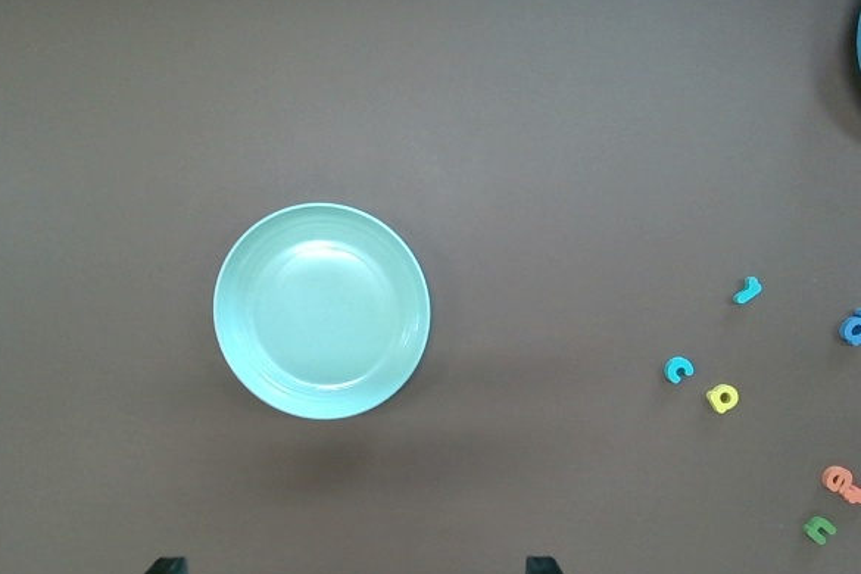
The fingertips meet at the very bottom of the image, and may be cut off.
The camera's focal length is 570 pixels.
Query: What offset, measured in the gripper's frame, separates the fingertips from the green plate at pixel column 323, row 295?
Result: 5.8cm to the left / 8.4cm up / 38.2cm forward
